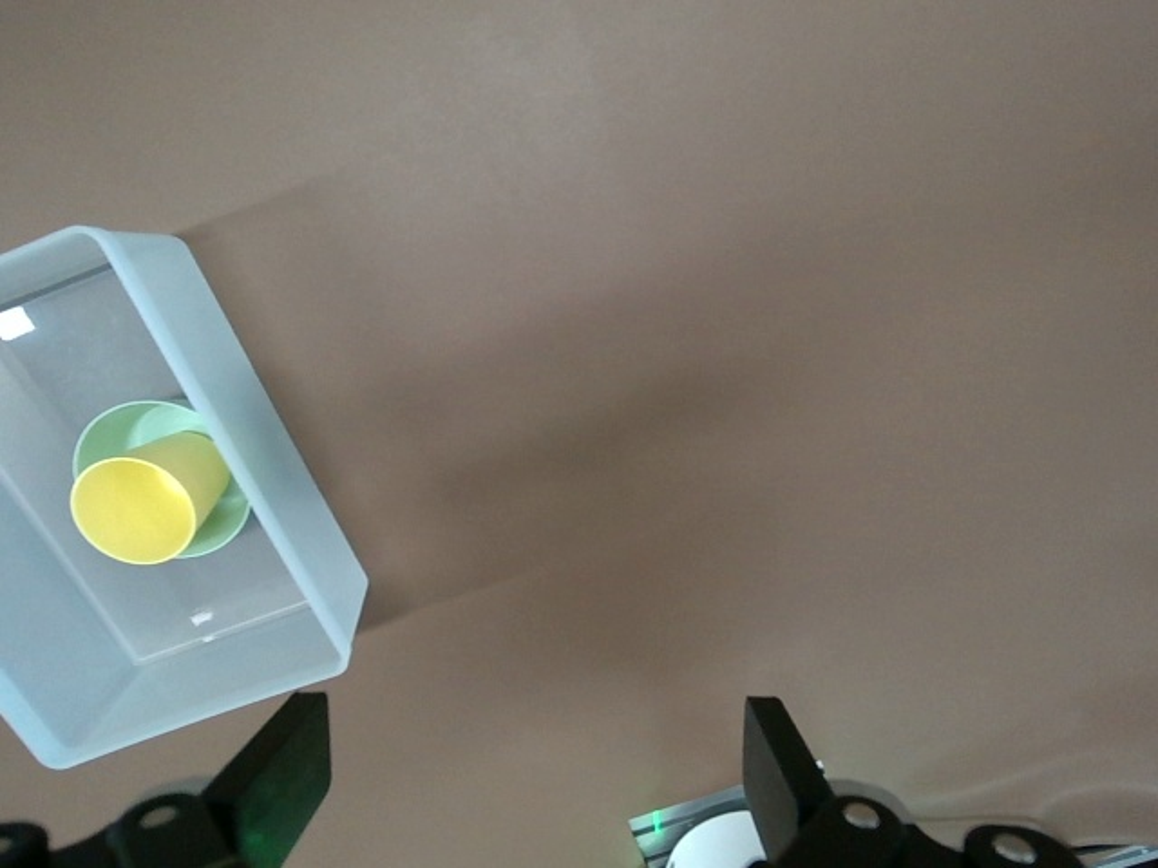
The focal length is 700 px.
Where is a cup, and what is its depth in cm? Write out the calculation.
Pixel: (142, 501)
Endpoints: (133, 449), (174, 555)
Span in the image = sqrt((174 - 133)**2 + (555 - 449)**2) = 114 px
Physical span ~ 7.4 cm
Distance = focal length * physical span / span in the image = 700 * 7.4 / 114 = 45.4 cm
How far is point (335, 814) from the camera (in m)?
0.664
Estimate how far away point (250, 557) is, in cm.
57.0
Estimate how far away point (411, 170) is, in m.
0.476
